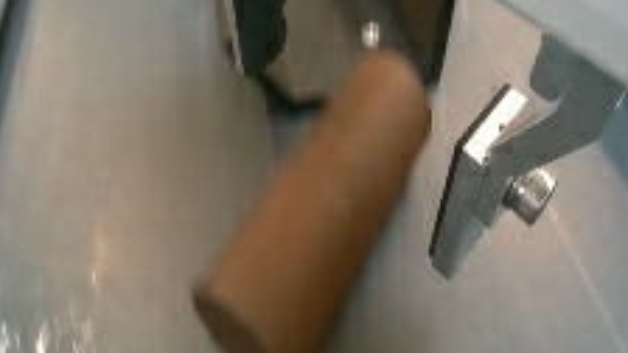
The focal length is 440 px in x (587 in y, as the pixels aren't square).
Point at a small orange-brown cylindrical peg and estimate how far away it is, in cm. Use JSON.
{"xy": [273, 298], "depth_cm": 12.6}
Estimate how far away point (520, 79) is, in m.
0.229
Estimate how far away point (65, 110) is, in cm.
21.7
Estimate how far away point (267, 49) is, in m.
0.179
